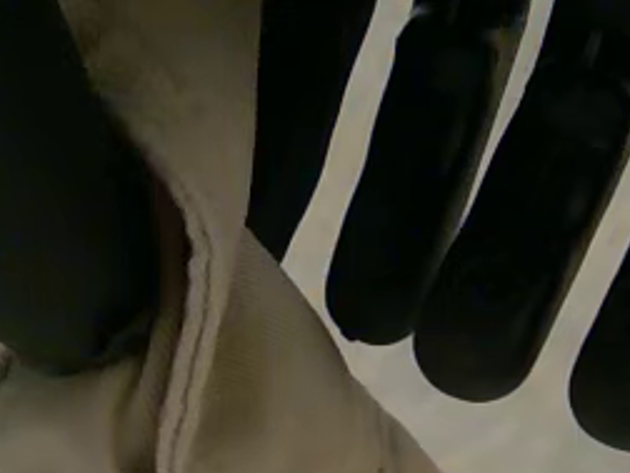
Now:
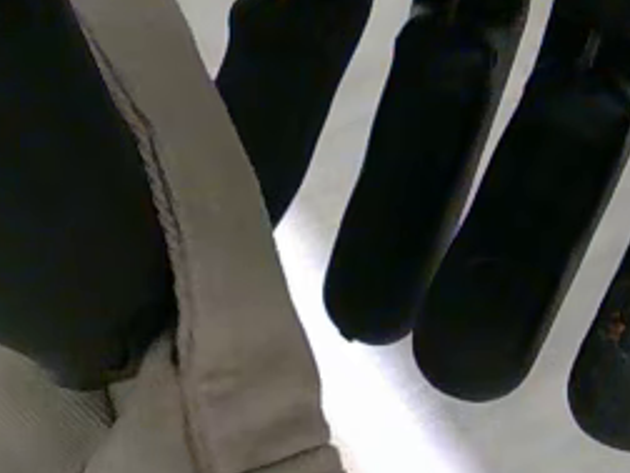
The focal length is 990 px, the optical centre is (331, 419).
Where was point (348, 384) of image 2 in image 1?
out of view
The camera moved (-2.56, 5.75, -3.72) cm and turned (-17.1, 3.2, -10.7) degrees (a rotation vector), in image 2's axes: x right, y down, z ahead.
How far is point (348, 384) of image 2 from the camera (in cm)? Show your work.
Same point in image 1: out of view, so can't triangulate
Estimated depth: about 61.4 cm
